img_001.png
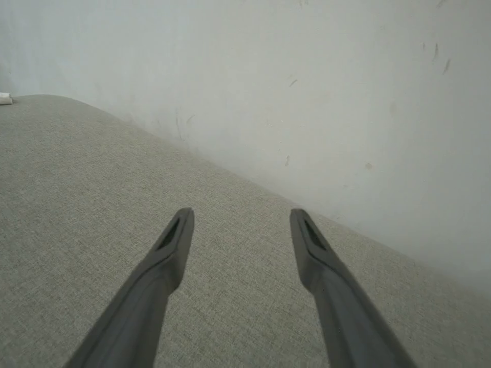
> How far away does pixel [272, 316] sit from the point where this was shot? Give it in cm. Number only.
19.2
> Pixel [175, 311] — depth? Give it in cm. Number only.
18.0
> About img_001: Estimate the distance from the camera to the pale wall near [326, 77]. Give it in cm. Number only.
34.5
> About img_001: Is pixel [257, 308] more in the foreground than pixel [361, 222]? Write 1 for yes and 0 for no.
1
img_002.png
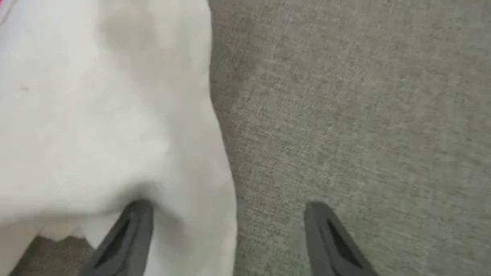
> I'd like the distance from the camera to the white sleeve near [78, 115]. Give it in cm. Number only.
9.5
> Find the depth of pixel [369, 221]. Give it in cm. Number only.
12.5
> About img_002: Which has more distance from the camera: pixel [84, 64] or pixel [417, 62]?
pixel [417, 62]
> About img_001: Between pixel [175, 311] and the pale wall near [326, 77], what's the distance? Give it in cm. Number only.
33.1
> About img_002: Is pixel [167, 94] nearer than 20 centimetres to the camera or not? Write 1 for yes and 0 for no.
1
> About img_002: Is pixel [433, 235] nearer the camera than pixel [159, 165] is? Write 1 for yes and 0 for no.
0
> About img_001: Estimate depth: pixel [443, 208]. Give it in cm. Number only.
33.3
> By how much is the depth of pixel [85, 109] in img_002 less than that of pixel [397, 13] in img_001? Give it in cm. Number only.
18.1
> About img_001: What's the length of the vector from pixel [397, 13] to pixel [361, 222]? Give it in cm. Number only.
28.5
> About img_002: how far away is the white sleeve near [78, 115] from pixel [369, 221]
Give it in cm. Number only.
9.0
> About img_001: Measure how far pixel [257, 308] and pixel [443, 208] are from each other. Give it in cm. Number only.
29.6
